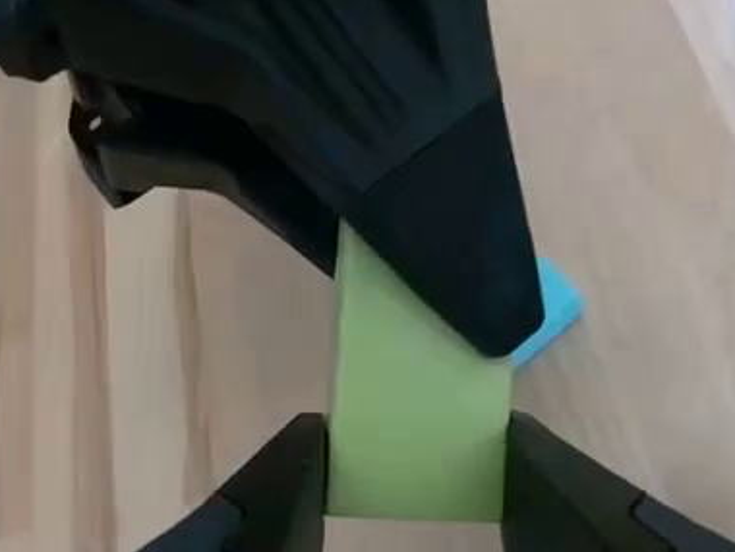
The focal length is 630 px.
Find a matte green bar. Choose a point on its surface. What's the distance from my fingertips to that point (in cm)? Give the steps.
Where the fingertips would meet: pixel (411, 436), depth ≈ 10.9 cm
Matte green bar: pixel (422, 392), depth ≈ 10.1 cm
Ahead = object depth − fingertip depth = 10.1 − 10.9 = -0.8 cm
Right of the fingertips ≈ 0.1 cm
Down from the fingertips ≈ -0.8 cm
Straight-line distance = √(ahead² + right² + down²) = √((-0.8)² + 0.1² + (-0.8)²) = 1.1 cm
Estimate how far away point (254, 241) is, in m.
0.241
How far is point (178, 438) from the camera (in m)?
0.233
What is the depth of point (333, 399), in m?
0.102
